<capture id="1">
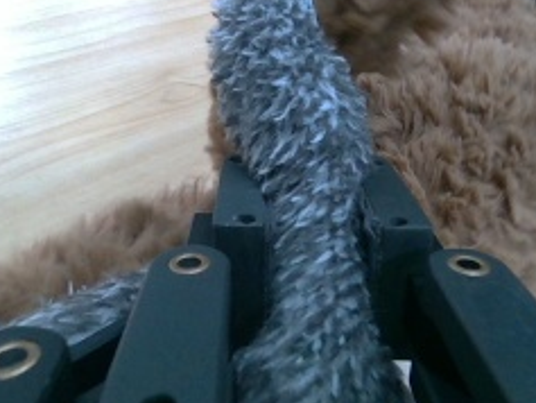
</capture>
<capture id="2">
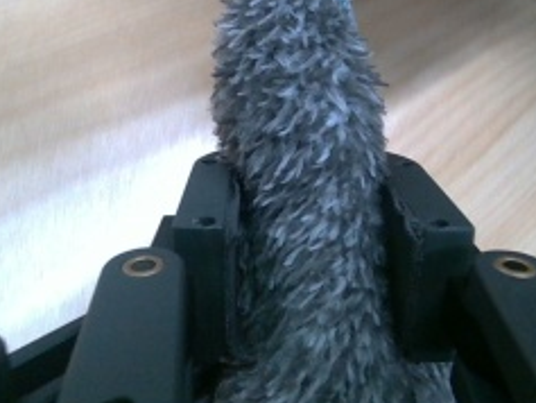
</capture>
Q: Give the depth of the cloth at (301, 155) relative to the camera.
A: I'd say 9.0 centimeters.
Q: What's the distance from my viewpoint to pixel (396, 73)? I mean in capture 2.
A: Estimated at 18.5 centimeters.
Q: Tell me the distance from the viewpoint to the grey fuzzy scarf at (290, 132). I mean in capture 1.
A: Its depth is about 9.7 centimeters.
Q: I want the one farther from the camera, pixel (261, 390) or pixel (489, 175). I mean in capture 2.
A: Pixel (489, 175).
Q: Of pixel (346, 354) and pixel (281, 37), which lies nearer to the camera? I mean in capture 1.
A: Pixel (346, 354).
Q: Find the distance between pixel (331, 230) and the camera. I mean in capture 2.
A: 8.4 centimeters.
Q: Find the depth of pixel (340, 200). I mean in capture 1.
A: 9.2 centimeters from the camera.
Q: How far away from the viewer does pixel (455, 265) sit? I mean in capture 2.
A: Around 7.7 centimeters.
